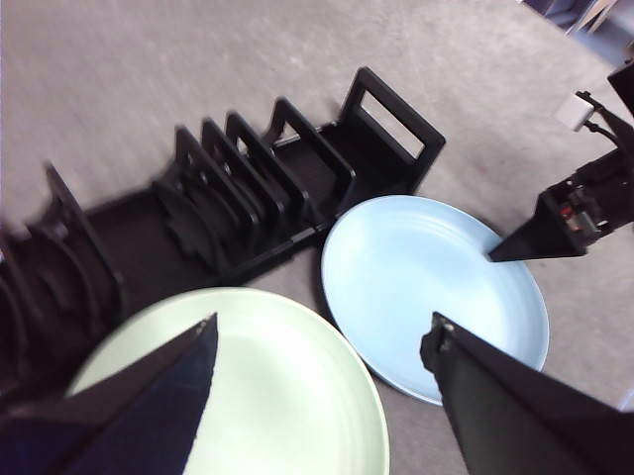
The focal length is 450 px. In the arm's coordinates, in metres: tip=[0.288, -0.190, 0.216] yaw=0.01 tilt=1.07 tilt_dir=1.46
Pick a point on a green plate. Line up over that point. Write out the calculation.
Green plate: pixel (247, 385)
Going straight down, the gripper lands: below the picture
Error right in the picture: about -0.012 m
Error up in the picture: about 0.061 m
Picture right, in the arm's axes = (cos(yaw), sin(yaw)) = (cos(0.01), sin(0.01)) = (1.000, 0.010)
Picture up, in the arm's axes = (-sin(yaw), cos(yaw)) = (-0.010, 1.000)
Move = error right * picture right + error up * picture up = -0.012 * (1.000, 0.010) + 0.061 * (-0.010, 1.000) = (-0.013, 0.061) m
Goal = tip + move = (0.288, -0.190) + (-0.013, 0.061) = (0.275, -0.129) m
Length of the move = sqrt((-0.013)^2 + 0.061^2) = 0.062 m
Lined up before the move (within 0.02 m)? 0.062 >= 0.02, so no
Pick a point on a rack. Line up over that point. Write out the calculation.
Rack: pixel (247, 198)
Going straight down, the gripper lands: below the picture
Error right in the picture: about -0.031 m
Error up in the picture: about 0.174 m
Picture right, in the arm's axes = (cos(yaw), sin(yaw)) = (cos(0.01), sin(0.01)) = (1.000, 0.010)
Picture up, in the arm's axes = (-sin(yaw), cos(yaw)) = (-0.010, 1.000)
Move = error right * picture right + error up * picture up = -0.031 * (1.000, 0.010) + 0.174 * (-0.010, 1.000) = (-0.033, 0.174) m
Goal = tip + move = (0.288, -0.190) + (-0.033, 0.174) = (0.255, -0.016) m
Length of the move = sqrt((-0.033)^2 + 0.174^2) = 0.177 m
Lined up before the move (within 0.02 m)? 0.177 >= 0.02, so no
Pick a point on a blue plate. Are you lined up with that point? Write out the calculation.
Blue plate: pixel (430, 292)
Going straight down, the gripper lands: below the picture
Error right in the picture: about 0.141 m
Error up in the picture: about 0.158 m
Picture right, in the arm's axes = (cos(yaw), sin(yaw)) = (cos(0.01), sin(0.01)) = (1.000, 0.010)
Picture up, in the arm's axes = (-sin(yaw), cos(yaw)) = (-0.010, 1.000)
Move = error right * picture right + error up * picture up = 0.141 * (1.000, 0.010) + 0.158 * (-0.010, 1.000) = (0.139, 0.159) m
Goal = tip + move = (0.288, -0.190) + (0.139, 0.159) = (0.427, -0.031) m
Length of the move = sqrt(0.139^2 + 0.159^2) = 0.211 m
Lined up (within 0.02 m)? 0.211 >= 0.02, so no
